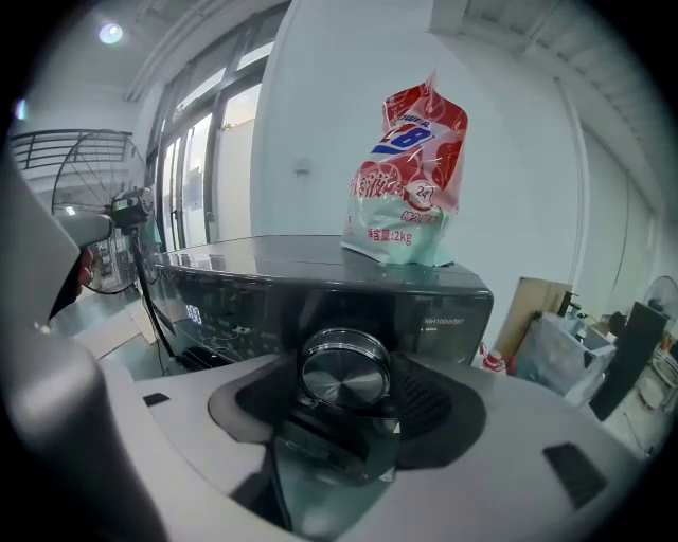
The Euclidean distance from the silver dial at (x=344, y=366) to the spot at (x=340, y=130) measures 104.4 cm.
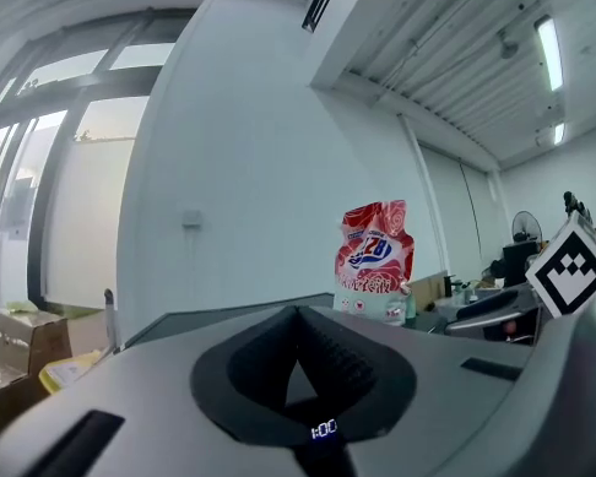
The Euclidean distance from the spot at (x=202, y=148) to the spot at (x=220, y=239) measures 54.0 cm.
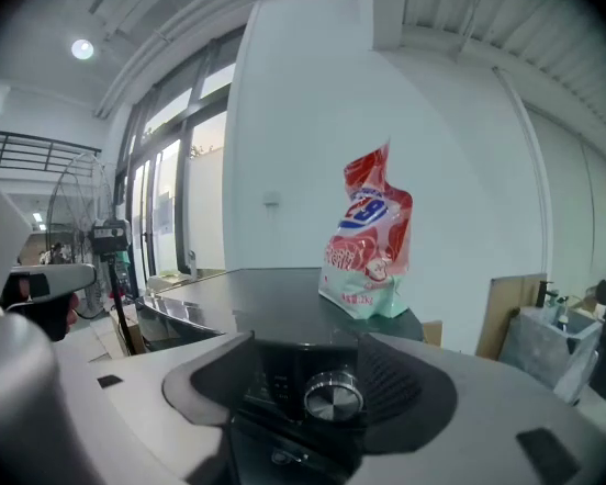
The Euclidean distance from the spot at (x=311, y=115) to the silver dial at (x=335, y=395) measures 127.2 cm.
